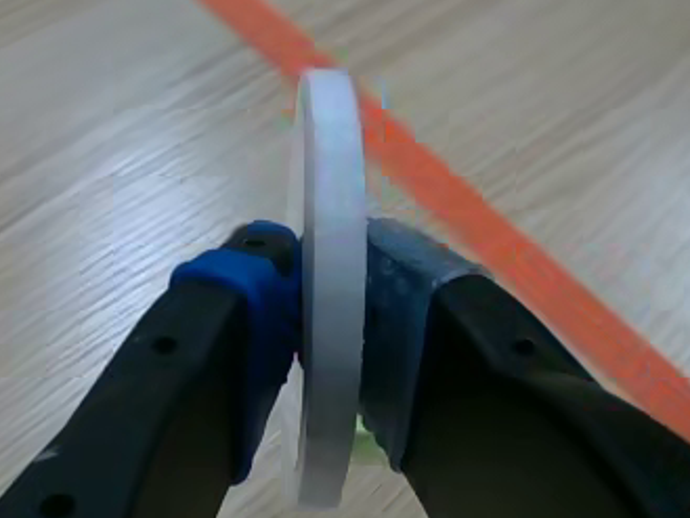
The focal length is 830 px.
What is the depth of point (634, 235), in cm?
27.8
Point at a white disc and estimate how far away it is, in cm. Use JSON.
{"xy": [328, 170], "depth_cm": 10.8}
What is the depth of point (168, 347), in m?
0.10
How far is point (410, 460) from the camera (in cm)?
11.4
